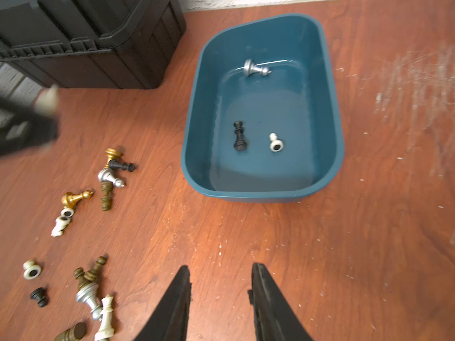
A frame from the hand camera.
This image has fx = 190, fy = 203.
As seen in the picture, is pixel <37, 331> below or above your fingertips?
below

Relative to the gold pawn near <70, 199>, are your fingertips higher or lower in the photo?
lower

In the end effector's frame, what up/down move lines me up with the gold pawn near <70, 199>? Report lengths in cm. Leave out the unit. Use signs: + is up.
-9.2

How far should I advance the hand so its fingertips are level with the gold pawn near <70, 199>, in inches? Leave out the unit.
7.5

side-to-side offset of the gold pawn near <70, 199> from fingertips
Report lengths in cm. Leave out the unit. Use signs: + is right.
-25.2

